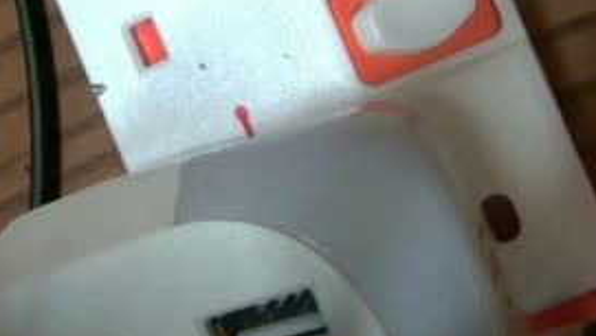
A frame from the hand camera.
point <7, 130> depth (from camera)	15.2 centimeters
point <581, 20> vs point <38, 99> closest	Point <581, 20>
camera range to point <254, 218>	7.6 centimeters
camera range to point <524, 126>	10.3 centimeters
estimated depth of point <168, 315>	8.1 centimeters
